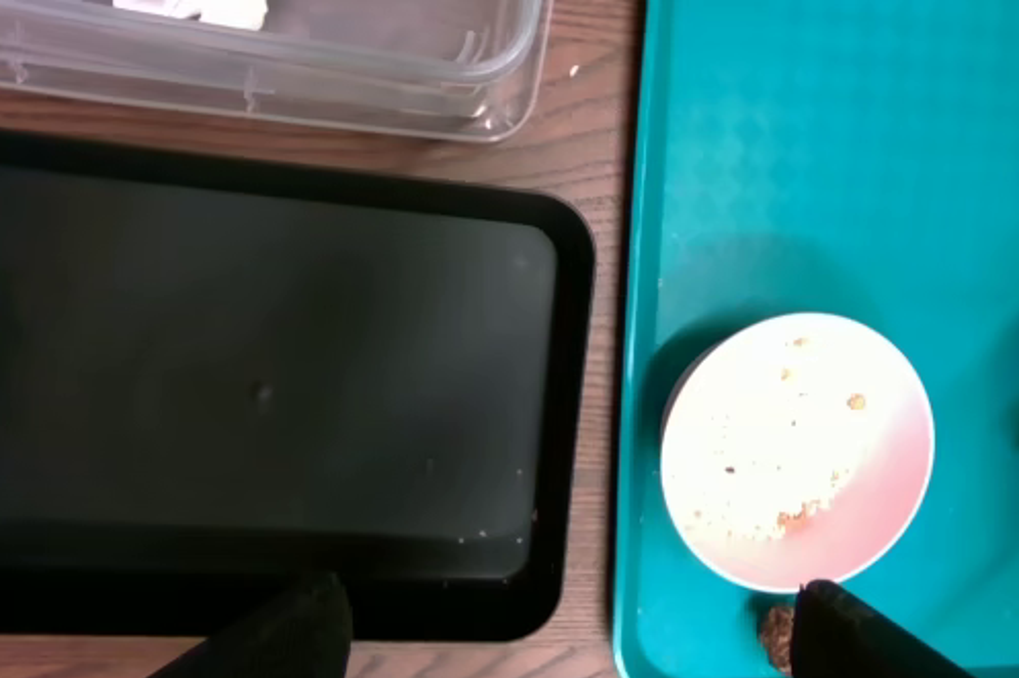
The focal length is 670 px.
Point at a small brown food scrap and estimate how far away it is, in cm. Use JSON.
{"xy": [773, 627], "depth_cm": 32.2}
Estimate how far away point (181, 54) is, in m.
0.256
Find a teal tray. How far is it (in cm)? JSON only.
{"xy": [888, 146], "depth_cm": 31.3}
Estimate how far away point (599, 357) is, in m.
0.309
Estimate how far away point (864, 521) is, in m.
0.303
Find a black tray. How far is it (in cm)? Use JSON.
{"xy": [259, 347], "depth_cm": 28.3}
